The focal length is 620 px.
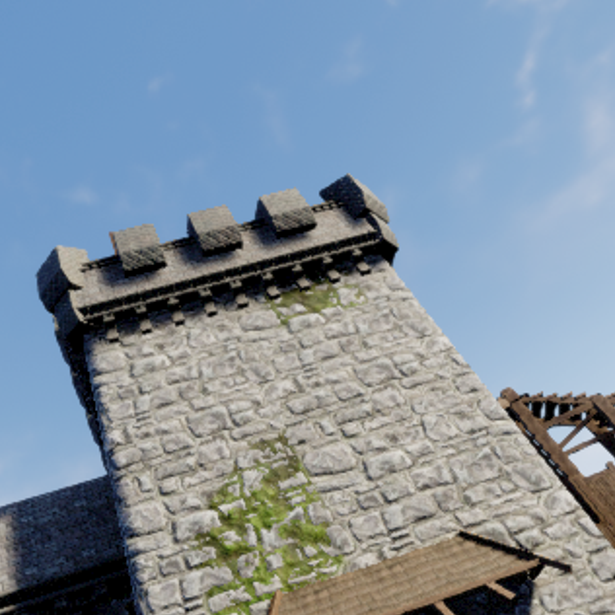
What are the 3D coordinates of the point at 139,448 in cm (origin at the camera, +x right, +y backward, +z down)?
(-426, -1512, 356)

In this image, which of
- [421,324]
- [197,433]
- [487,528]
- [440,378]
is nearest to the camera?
[487,528]

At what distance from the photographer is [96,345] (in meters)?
17.4

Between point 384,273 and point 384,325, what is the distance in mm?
2245

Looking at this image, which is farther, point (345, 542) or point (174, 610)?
point (345, 542)

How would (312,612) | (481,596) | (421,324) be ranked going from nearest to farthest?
(312,612), (481,596), (421,324)

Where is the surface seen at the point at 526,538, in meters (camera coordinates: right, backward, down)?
(4.48, -14.17, 4.90)

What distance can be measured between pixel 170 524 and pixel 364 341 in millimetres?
7377

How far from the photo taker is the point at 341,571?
13356 millimetres

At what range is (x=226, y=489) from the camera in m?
14.5

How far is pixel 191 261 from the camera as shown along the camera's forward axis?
19438 mm

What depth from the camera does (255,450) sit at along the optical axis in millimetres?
15281

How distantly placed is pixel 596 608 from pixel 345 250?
11.2m

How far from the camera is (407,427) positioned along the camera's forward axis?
16002 millimetres

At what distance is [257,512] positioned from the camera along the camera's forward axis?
46.4 feet

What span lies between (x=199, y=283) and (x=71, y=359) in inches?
215

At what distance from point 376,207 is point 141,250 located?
8.04 metres

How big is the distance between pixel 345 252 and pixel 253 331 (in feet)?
13.7

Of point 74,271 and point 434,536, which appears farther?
point 74,271

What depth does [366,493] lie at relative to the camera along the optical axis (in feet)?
48.1

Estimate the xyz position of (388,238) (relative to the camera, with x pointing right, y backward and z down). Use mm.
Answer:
(2412, -20612, -2184)

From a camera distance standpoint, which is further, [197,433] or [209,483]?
[197,433]

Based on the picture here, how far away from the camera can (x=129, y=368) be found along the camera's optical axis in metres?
16.9
